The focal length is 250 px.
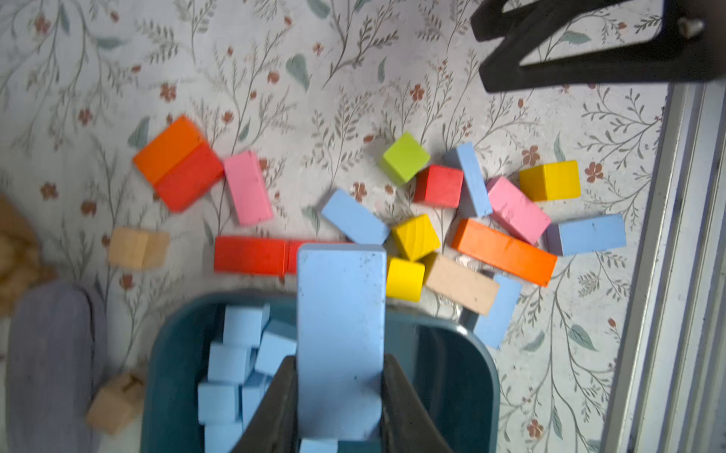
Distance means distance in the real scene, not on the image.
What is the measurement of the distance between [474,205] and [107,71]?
1.125 feet

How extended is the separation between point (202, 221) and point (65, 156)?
136 millimetres

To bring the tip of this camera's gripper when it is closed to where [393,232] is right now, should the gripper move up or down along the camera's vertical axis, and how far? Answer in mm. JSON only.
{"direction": "up", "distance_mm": 44}

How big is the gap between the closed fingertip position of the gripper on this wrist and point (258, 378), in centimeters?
15.3

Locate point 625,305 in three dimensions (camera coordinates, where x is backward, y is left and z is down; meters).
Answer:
(-0.241, -0.267, 0.073)

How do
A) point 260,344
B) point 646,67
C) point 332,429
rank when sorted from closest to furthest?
point 332,429 → point 646,67 → point 260,344

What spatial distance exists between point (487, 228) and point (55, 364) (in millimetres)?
366

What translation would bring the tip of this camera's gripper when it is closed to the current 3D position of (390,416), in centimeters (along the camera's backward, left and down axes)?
(2.7, -1.2, -0.2)

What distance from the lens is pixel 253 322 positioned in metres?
0.204

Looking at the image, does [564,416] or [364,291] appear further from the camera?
[564,416]

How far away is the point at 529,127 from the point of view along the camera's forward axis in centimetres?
23.5

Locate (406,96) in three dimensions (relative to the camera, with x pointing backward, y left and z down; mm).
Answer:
(-231, -56, -110)

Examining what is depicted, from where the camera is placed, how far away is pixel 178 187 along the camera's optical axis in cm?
21.6

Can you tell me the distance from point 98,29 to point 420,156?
30.5 centimetres

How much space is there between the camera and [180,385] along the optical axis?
19.1 cm

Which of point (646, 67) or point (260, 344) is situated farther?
point (260, 344)

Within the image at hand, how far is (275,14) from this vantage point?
8.99 inches

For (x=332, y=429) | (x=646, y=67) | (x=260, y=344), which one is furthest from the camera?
(x=260, y=344)

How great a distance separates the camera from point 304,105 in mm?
230

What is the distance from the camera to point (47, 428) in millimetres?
196

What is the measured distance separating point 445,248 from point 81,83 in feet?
1.178

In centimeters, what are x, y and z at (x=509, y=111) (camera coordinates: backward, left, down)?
(-23.4, -15.2, -9.8)

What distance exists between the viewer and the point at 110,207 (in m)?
0.230

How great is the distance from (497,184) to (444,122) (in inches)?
2.75

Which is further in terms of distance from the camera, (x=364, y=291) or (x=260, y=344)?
(x=260, y=344)

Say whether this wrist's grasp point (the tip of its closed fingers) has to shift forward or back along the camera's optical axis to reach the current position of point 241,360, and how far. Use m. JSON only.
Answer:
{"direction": "forward", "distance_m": 0.106}

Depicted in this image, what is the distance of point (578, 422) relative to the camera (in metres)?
0.241
